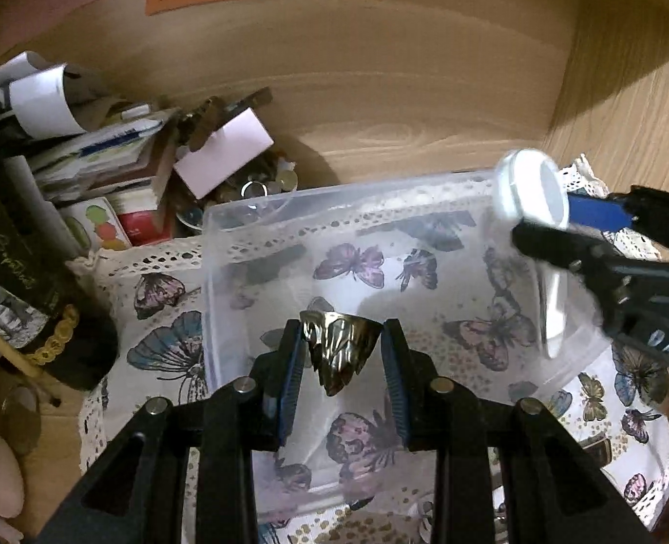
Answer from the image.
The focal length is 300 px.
farther object (the small shiny gold-dark faceted cone at column 339, row 353 | the butterfly-print cloth at column 160, row 288):
the butterfly-print cloth
distance camera to the surface at column 389, row 17:
20cm
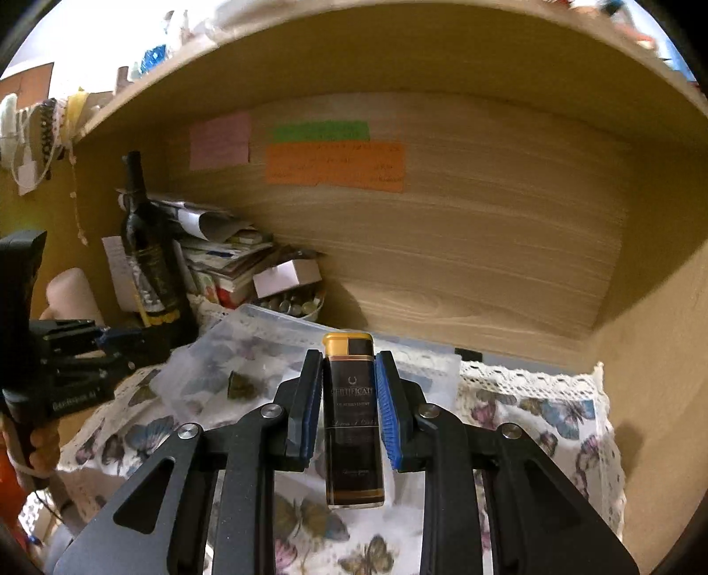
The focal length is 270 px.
farther object (the cloth at column 552, row 411 | the upright dark brown block at column 355, row 419):
the cloth
distance camera to the surface at column 147, row 277:
29cm
